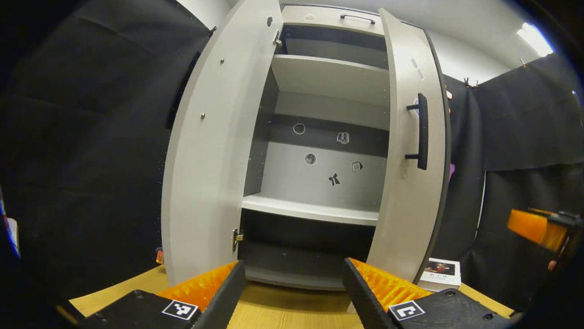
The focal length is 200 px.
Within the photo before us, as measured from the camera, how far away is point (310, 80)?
1.954 ft

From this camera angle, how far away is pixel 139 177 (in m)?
0.68

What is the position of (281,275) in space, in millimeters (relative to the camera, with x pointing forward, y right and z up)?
(413, -28, -303)

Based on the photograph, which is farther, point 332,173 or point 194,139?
point 332,173

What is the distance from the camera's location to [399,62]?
0.37 m

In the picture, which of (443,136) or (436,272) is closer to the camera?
(443,136)

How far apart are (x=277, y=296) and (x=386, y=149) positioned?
670 mm

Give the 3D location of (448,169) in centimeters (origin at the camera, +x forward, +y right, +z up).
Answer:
(35.8, 35.8, -0.8)

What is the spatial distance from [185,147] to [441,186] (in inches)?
19.48

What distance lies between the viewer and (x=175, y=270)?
0.562 feet

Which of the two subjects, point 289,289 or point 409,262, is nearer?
point 409,262

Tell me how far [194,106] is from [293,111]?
0.53 metres

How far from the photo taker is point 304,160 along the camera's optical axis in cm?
68.5

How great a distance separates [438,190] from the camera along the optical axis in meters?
0.36

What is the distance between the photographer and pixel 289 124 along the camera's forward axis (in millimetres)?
692

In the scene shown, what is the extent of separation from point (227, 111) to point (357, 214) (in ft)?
1.28

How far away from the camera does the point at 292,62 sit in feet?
1.65

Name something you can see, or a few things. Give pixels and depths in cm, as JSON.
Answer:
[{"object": "cabinet", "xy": [322, 153], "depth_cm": 68.3}]
